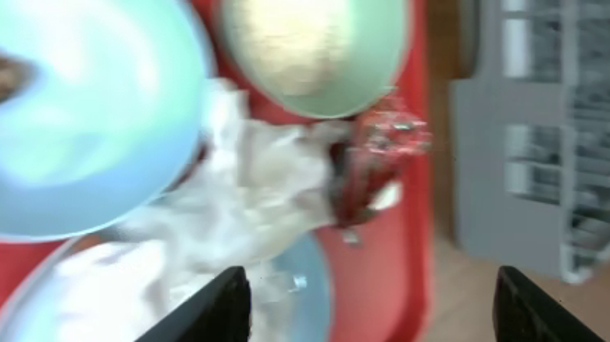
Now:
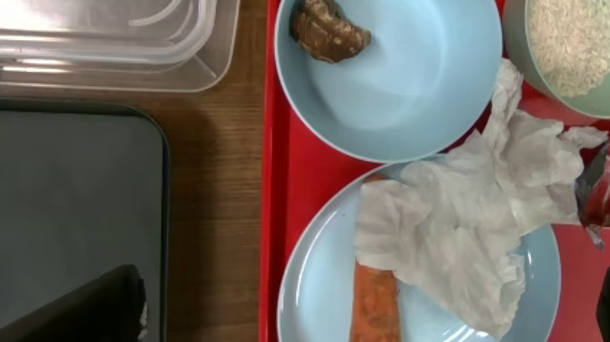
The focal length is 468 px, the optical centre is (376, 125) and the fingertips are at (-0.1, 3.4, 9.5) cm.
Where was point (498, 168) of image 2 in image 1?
[236, 197]
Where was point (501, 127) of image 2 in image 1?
[228, 152]
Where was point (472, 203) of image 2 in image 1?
[213, 242]
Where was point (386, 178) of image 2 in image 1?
[97, 240]
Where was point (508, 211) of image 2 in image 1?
[256, 237]
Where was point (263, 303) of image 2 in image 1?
out of view
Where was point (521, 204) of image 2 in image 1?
[270, 225]
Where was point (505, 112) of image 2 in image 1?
[231, 136]
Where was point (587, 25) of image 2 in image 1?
[314, 16]
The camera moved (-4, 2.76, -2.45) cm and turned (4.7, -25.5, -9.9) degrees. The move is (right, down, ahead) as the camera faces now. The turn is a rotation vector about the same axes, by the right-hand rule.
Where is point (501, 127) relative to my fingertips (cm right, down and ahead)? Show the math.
In image 1: (228, 152)
Lens distortion: small
Without the rotation = (228, 152) rotated by (-4.7, 25.5, 9.9) degrees = (435, 182)
Parallax in x = 435 - 501 = -66 px
Pixels from centre = 435 - 376 = 59 px
Depth = (focal length × move right - pixels from centre × move ahead) / parallax = (468 × (-4) - 59 × (-2.45)) / (-66) = (-1872 - (-144.55)) / (-66) = -1727.45 / (-66) = 26.2 cm
Right of the camera = (x - centre x) × depth / focal length = (501 - 376) × 26.2 / 468 = 7.0 cm
Down from the camera = (y - centre y) × depth / focal length = (127 - 125) × 26.2 / 468 = 0.1 cm
From the fingertips = (right, down, depth) - fingertips = (7.0, 0.1, 26.2) - (-0.1, 3.4, 9.5) = (7.1, -3.3, 16.7) cm
Between the fingers? no
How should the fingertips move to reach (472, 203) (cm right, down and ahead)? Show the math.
In image 1: (213, 242)
Lens distortion: small
Without the rotation = (213, 242) rotated by (-4.7, 25.5, 9.9) degrees = (405, 265)
Parallax in x = 405 - 472 = -67 px
Pixels from centre = 405 - 376 = 29 px
Depth = (focal length × move right - pixels from centre × move ahead) / parallax = (468 × (-4) - 29 × (-2.45)) / (-67) = (-1872 - (-71.05)) / (-67) = -1800.95 / (-67) = 26.9 cm
Right of the camera = (x - centre x) × depth / focal length = (472 - 376) × 26.9 / 468 = 5.5 cm
Down from the camera = (y - centre y) × depth / focal length = (203 - 125) × 26.9 / 468 = 4.5 cm
From the fingertips = (right, down, depth) - fingertips = (5.5, 4.5, 26.9) - (-0.1, 3.4, 9.5) = (5.6, 1.1, 17.4) cm
Between the fingers? no
